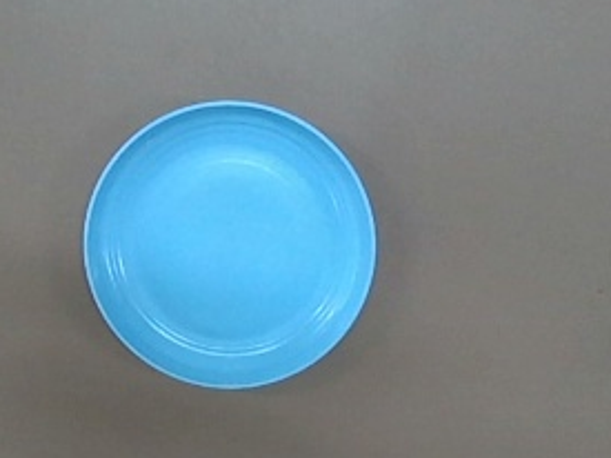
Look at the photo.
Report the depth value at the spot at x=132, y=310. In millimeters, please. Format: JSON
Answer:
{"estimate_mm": 589}
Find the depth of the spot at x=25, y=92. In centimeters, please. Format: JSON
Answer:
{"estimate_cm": 57.7}
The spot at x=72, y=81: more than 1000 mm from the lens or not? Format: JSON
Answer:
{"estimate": false}
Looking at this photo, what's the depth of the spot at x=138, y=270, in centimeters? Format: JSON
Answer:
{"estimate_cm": 59.2}
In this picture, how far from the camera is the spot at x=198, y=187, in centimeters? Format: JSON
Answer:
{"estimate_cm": 59.0}
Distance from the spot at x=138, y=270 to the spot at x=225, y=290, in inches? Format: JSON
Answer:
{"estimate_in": 2.4}
